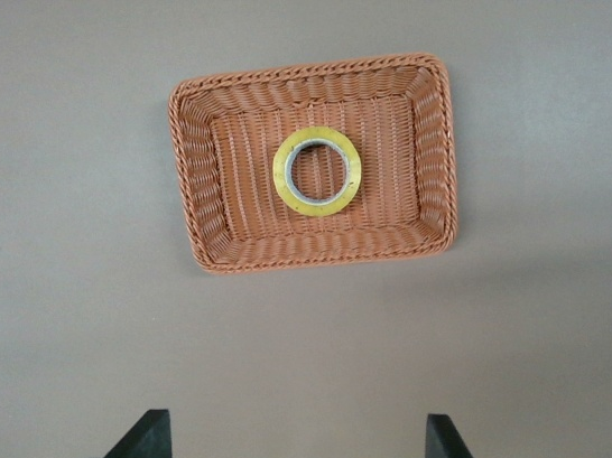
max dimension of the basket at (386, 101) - 342 millimeters
